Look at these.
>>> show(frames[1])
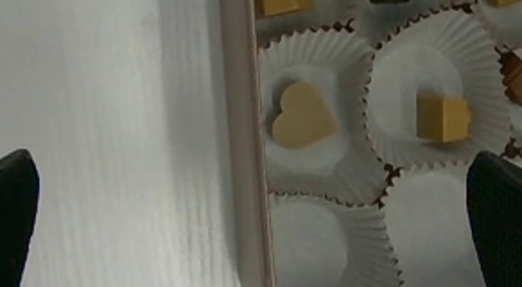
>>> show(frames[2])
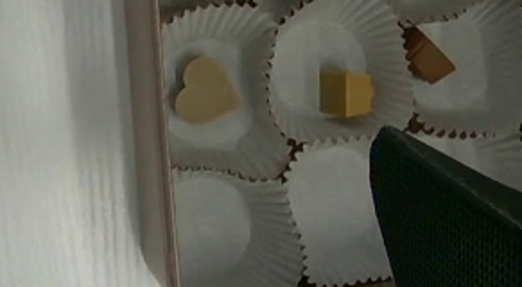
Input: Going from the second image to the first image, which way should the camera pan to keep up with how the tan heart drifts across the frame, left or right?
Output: right
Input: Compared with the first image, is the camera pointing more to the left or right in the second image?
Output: right
